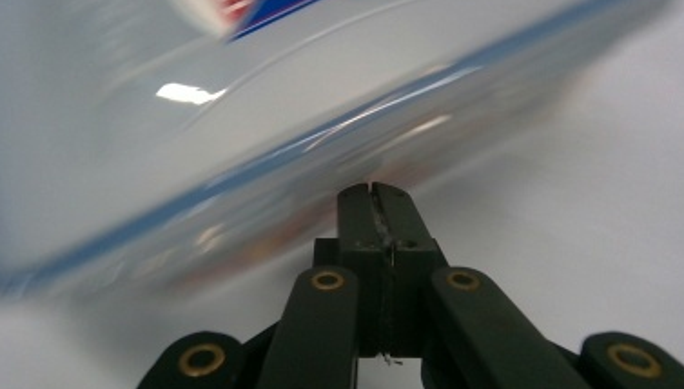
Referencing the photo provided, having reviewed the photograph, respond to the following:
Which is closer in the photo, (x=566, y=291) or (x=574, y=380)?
(x=574, y=380)

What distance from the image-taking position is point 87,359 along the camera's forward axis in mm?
143

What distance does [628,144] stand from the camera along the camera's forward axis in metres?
0.16

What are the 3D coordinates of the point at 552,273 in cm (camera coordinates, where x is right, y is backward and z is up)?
(7.7, -14.5, -2.9)

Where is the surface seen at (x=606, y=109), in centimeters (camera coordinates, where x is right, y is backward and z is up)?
(11.3, -16.8, 3.6)

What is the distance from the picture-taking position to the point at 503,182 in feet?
0.53

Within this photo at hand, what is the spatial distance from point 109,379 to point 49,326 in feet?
0.12

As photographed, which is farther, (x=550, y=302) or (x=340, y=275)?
(x=550, y=302)

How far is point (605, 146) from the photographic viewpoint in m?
0.16

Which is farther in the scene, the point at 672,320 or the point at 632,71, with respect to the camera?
the point at 632,71

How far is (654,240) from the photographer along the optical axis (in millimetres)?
146

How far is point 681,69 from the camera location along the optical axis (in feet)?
0.57

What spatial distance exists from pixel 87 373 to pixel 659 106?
0.25m

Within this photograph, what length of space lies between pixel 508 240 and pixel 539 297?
2.3cm

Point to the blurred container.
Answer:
(271, 113)

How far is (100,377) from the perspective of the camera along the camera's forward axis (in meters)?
0.14

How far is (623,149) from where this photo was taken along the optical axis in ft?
0.53
